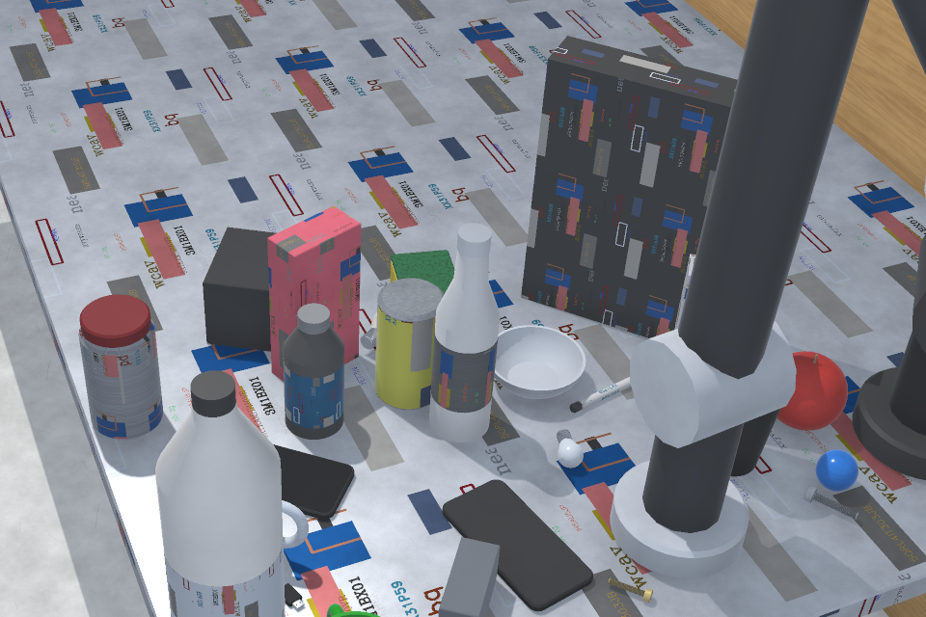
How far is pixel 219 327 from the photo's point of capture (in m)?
1.422

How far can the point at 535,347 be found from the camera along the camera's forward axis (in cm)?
144.6

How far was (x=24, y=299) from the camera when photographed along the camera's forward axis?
2.449 m

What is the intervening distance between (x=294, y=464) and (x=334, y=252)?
0.673 ft

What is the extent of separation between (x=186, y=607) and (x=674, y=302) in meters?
0.646

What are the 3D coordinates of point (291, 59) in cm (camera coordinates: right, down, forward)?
(-23.8, -34.7, 192.0)

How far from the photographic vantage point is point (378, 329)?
4.380 ft

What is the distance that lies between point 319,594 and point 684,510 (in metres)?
0.326

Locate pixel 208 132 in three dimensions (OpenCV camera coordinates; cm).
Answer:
(-32.4, -22.5, 175.9)

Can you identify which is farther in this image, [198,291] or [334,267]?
[198,291]

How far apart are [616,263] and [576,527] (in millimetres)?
314

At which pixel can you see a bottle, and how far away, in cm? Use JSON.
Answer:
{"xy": [313, 375], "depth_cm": 128.6}

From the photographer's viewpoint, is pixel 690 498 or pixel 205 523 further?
pixel 690 498

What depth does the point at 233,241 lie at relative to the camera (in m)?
1.444

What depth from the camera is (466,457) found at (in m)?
1.332

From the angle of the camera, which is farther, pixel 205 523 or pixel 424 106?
pixel 424 106

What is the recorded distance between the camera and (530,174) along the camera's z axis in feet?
5.675

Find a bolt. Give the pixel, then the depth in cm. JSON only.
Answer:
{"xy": [633, 589], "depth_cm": 120.6}

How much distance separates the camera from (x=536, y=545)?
4.065ft
